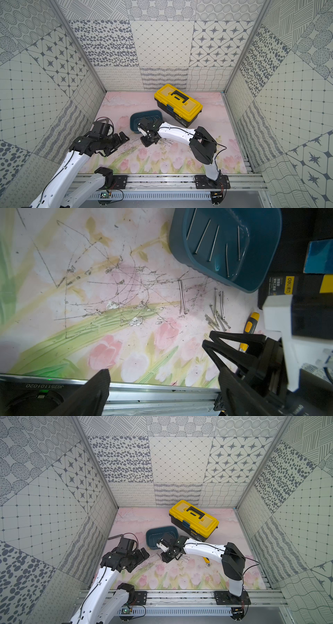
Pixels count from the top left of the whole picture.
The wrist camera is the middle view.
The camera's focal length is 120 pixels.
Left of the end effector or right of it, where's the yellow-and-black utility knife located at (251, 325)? Going by the photo, right.
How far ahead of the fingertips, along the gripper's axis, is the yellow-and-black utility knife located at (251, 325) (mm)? It's 265 millimeters.
